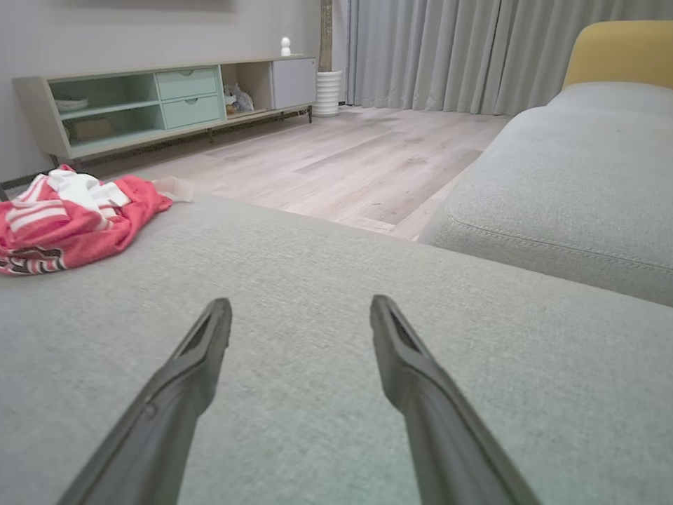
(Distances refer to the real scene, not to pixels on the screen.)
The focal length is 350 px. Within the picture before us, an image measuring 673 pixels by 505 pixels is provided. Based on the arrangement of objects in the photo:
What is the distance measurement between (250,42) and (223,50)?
0.274 metres

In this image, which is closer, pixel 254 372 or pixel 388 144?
pixel 254 372

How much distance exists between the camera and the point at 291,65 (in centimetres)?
266.0

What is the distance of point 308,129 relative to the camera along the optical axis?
111.17 inches

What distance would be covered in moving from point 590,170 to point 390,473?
23.64 inches

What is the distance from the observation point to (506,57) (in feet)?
10.267

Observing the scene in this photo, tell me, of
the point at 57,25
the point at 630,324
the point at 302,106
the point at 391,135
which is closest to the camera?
the point at 630,324

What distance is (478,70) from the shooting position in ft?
10.686

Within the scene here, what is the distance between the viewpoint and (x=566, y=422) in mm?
160

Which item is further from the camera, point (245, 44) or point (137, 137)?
point (245, 44)

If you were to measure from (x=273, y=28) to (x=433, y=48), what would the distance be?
1477 millimetres

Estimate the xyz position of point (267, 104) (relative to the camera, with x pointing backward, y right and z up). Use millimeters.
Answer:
(-2657, -526, 1117)

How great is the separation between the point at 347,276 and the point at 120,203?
262mm

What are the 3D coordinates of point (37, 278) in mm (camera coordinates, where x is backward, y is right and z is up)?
(-265, -256, -21)

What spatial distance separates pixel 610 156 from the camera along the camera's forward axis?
24.70 inches

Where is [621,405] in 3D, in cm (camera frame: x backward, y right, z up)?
(-16.9, 13.5, -7.3)

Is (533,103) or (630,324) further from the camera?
(533,103)

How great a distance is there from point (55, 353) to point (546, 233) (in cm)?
50.5

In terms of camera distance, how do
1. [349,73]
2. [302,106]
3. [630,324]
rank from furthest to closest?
[349,73] → [302,106] → [630,324]

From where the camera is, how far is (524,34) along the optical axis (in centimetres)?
300.5

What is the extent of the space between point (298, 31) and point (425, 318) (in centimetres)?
349.5

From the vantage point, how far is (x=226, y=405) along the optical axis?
16.0cm

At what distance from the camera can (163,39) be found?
2162mm
